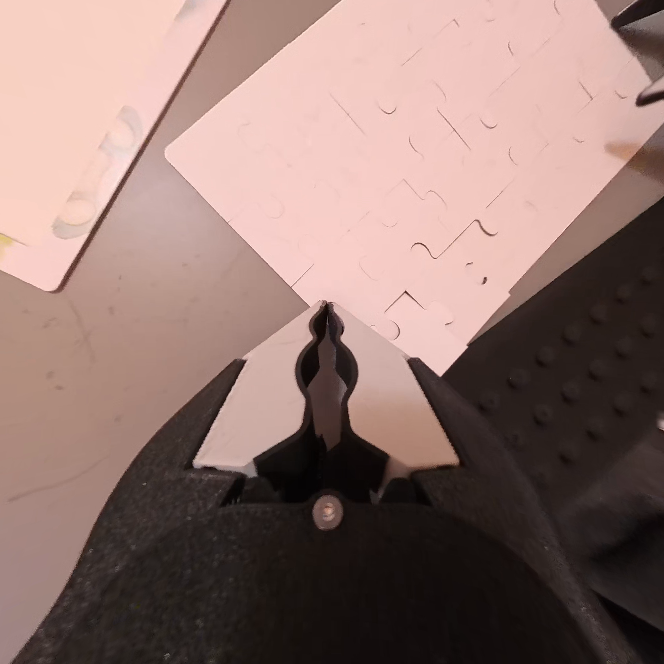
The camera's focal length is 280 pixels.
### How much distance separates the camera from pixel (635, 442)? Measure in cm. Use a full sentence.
The range from the camera to pixel (635, 442) is 15.7 centimetres.

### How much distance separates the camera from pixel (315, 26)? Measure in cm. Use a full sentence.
The range from the camera to pixel (315, 26) is 15.5 centimetres.

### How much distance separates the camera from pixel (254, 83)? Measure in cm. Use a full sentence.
The range from the camera to pixel (254, 83) is 15.0 centimetres.

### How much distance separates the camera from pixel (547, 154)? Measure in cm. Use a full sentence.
The range from the camera to pixel (547, 154) is 18.0 centimetres.

